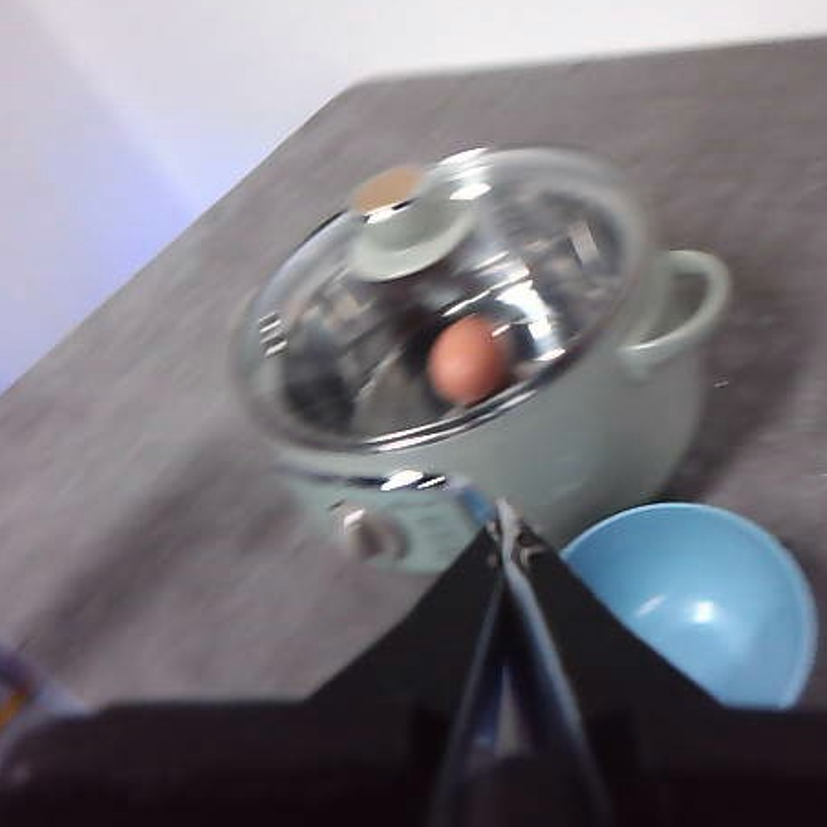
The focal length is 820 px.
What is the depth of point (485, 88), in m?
0.946
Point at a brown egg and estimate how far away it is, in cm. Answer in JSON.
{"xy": [467, 355], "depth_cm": 47.5}
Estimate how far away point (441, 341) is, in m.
0.487
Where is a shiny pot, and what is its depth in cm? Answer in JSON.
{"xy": [527, 242], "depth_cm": 51.0}
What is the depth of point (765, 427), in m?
0.473
